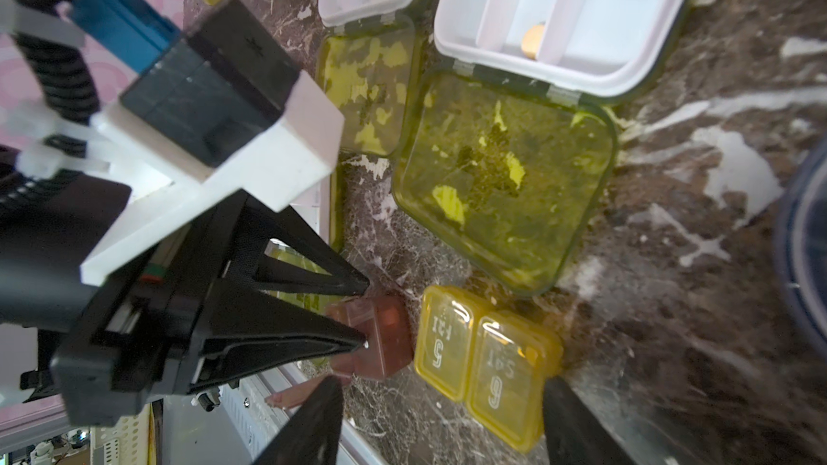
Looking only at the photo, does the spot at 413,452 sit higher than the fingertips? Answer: no
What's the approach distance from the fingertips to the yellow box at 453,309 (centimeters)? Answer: 3.9 centimeters
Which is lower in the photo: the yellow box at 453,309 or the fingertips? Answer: the fingertips
